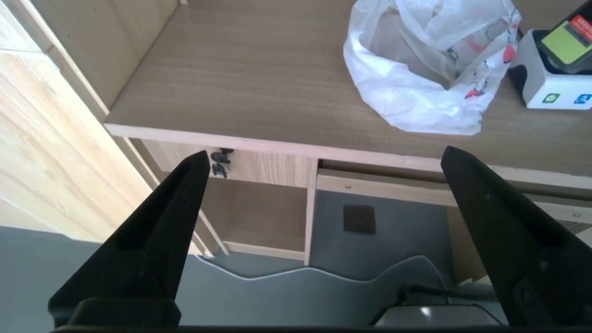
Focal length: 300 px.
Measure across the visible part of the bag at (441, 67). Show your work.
Physical size ≈ 23.8 cm
Opposite edges: (348, 67), (508, 67)
Apparent size = 508 - 348 = 160 px
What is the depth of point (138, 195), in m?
0.643
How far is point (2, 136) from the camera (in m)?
0.512
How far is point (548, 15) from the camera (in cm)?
62.2
